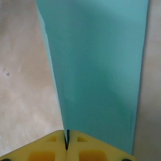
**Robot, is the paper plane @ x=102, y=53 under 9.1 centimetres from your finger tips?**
Yes

